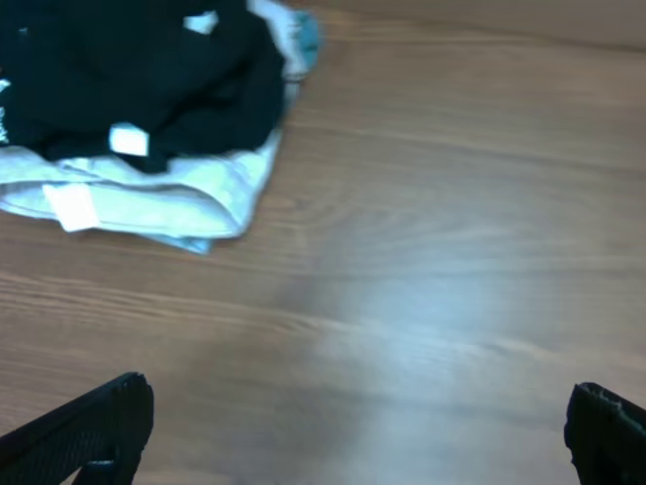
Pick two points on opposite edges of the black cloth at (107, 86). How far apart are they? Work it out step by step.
Actual size: about 22.9 cm
Endpoints: (8, 86), (283, 86)
Size in the image = 283 - 8 = 275 px
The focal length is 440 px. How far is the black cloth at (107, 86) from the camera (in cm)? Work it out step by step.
Depth = focal length * actual size / size in the image = 440 * 22.9 / 275 = 36.6 cm
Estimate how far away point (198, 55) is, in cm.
36.6
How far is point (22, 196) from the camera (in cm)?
41.7
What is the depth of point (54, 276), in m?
0.452
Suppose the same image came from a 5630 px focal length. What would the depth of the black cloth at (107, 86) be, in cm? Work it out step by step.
Depth = focal length * actual size / size in the image = 5630 * 22.9 / 275 = 468.8 cm
